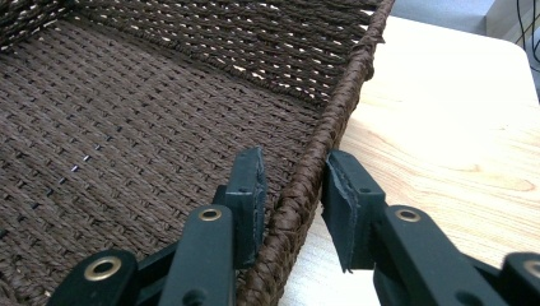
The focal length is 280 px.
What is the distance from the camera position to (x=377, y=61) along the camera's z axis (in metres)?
0.333

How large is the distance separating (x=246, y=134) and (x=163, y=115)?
0.262ft

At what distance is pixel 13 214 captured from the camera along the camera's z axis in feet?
0.632

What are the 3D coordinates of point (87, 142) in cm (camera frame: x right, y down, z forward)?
(-15.5, -0.9, 23.3)

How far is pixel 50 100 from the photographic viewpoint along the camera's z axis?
0.261 metres

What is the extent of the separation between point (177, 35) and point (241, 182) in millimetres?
266

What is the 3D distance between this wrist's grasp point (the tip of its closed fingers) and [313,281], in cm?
10.9

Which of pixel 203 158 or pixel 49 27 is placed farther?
pixel 49 27

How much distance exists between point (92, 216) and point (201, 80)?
0.508 ft

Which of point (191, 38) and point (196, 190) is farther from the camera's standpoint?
point (191, 38)

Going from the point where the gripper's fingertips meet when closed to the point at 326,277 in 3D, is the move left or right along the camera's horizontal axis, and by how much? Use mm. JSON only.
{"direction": "right", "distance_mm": 30}

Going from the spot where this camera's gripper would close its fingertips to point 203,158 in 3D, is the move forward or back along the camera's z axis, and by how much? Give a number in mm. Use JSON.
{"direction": "forward", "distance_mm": 110}

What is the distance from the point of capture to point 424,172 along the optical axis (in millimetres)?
238

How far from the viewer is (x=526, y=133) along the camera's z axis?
0.268 meters

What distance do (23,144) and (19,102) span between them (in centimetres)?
5.6

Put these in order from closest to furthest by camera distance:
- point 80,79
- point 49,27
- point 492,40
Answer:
point 80,79, point 49,27, point 492,40

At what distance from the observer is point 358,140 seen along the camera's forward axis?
25.8 centimetres

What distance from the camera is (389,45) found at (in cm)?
35.4

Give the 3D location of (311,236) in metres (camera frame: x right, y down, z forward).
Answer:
(0.031, 0.061, 0.203)

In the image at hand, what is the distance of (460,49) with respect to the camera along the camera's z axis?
353 millimetres

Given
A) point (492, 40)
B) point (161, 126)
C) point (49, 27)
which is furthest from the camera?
point (492, 40)

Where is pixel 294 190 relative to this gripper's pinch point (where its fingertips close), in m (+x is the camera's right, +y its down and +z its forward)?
(-0.001, 0.006, -0.024)

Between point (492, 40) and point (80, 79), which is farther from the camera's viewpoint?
point (492, 40)

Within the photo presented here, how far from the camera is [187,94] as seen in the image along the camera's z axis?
267 millimetres

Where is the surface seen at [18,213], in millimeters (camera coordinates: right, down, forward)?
(-177, 43, 194)

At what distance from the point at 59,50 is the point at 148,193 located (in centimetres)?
22.4
